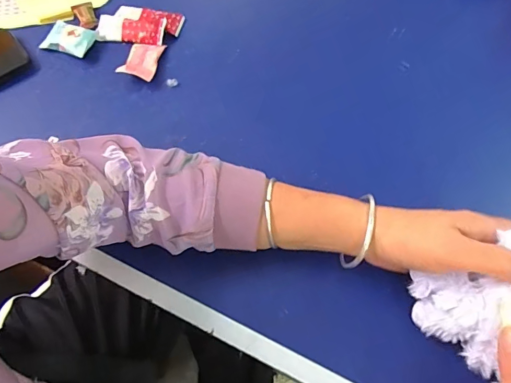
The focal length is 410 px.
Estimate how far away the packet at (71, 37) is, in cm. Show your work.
Edges: (48, 34), (92, 46)
Real span ≈ 5.9 cm
Span in the image = sqrt((92 - 48)^2 + (46 - 34)^2) = 46 px
Distance from the camera = focal length * real span / span in the image = 410 * 5.9 / 46 = 52.6 cm
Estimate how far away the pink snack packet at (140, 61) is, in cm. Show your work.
Edges: (162, 45), (148, 82)
Real span ≈ 5.0 cm
Span in the image = sqrt((162 - 148)^2 + (82 - 45)^2) = 40 px
Distance from the camera = focal length * real span / span in the image = 410 * 5.0 / 40 = 51.2 cm
